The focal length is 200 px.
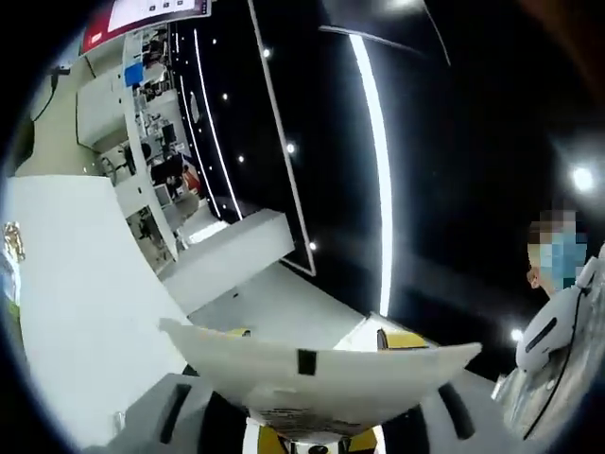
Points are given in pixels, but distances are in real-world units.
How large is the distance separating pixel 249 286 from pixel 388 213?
2.99 metres

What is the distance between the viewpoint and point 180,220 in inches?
114.76

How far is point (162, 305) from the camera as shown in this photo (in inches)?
28.36

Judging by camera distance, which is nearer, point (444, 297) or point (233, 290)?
point (444, 297)

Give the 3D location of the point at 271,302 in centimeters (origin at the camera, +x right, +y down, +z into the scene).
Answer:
(-70.0, 109.3, 333.8)

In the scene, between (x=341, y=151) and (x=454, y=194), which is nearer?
(x=454, y=194)

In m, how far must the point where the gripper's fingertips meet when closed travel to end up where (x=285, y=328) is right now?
3.05

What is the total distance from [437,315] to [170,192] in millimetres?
4542

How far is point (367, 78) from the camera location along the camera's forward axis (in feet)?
3.83

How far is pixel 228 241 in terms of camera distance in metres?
2.69

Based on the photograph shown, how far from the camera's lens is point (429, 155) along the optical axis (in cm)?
140.5

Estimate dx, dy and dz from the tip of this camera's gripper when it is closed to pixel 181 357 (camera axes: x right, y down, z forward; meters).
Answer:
(-0.509, 0.415, 0.436)

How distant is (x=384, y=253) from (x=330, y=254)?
47.88 inches

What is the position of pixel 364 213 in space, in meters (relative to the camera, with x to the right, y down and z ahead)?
(0.621, -0.312, 2.290)

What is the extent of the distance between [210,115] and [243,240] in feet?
11.71

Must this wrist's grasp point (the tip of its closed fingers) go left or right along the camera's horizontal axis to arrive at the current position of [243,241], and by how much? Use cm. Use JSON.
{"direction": "left", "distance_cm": 98.7}

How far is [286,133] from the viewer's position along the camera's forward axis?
2.50 m

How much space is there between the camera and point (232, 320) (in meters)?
3.01

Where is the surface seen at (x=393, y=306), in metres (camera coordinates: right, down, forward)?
(1.182, 0.968, 2.599)

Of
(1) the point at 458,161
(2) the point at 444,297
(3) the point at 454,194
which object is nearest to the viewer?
(1) the point at 458,161

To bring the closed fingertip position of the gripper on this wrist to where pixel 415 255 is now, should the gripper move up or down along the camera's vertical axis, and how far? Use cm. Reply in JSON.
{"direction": "down", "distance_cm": 12.9}

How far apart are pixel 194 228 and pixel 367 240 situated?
581.2 cm

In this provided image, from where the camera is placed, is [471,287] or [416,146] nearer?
[416,146]

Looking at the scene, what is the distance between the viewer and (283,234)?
321.0 cm

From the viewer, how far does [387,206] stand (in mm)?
1698

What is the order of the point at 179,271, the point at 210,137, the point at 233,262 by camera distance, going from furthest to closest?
the point at 210,137 → the point at 233,262 → the point at 179,271

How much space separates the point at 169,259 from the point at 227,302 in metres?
1.55
